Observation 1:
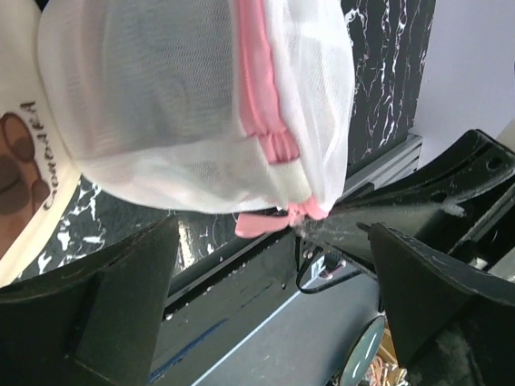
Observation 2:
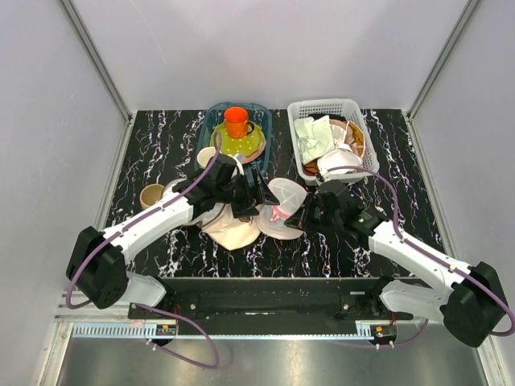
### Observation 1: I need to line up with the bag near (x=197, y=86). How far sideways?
Left by 3.1 centimeters

